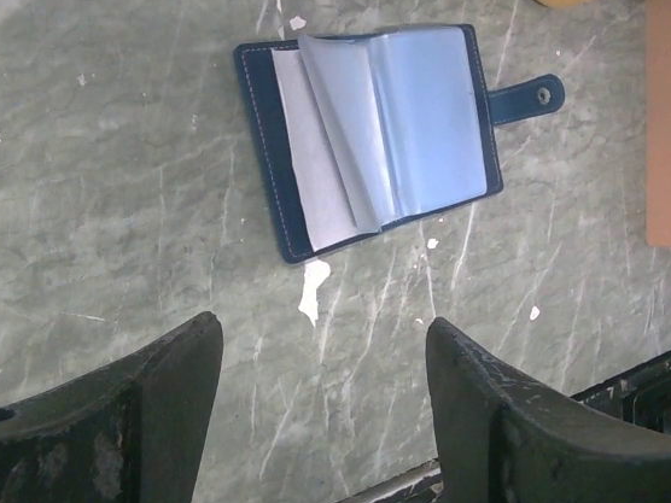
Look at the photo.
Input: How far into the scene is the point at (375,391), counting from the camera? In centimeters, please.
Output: Looks like 29.6 cm.
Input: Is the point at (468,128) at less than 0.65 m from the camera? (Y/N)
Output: Y
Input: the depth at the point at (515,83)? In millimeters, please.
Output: Somewhere near 340 mm.
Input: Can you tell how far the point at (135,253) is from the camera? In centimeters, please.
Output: Depth: 22.7 cm.
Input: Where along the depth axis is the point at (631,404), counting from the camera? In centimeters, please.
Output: 41.6 cm or so.
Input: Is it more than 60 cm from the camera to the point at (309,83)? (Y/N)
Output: N
